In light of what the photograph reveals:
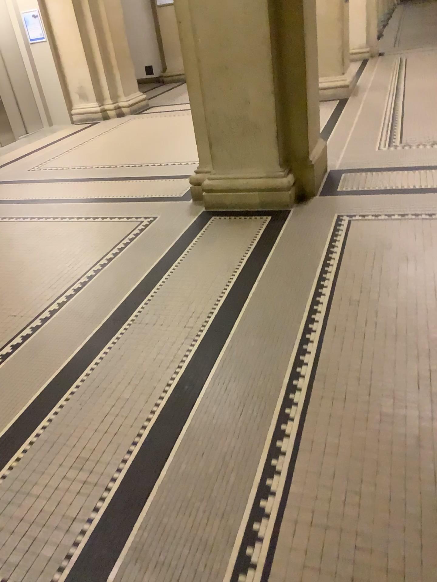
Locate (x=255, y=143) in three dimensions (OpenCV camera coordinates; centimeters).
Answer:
(27, -103, 350)

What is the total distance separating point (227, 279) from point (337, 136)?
2.94 m

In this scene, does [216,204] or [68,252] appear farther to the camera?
[216,204]

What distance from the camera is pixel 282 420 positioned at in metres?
1.78

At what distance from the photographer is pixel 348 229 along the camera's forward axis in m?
3.12

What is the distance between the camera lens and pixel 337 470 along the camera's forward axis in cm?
156

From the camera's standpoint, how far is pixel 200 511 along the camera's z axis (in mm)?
1498

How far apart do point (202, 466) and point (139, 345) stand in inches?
32.0

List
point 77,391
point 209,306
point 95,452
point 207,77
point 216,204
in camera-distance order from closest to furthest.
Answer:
point 95,452 < point 77,391 < point 209,306 < point 207,77 < point 216,204

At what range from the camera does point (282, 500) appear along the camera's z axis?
1490 millimetres

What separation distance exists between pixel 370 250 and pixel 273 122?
120cm

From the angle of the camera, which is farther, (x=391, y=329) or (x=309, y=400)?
(x=391, y=329)

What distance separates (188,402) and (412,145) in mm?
3600

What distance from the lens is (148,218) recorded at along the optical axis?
3.82 m

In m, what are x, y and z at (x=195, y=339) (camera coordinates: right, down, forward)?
(-0.10, 0.26, 2.30)

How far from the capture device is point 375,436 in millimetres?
1652

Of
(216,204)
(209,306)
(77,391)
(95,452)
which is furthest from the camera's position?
(216,204)

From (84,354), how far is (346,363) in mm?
1221

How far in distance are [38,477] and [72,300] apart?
129 cm

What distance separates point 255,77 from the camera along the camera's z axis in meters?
3.25

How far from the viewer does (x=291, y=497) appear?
1495 millimetres

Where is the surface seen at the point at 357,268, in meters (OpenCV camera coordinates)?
(0.77, -0.09, 2.66)

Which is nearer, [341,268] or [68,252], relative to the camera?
[341,268]
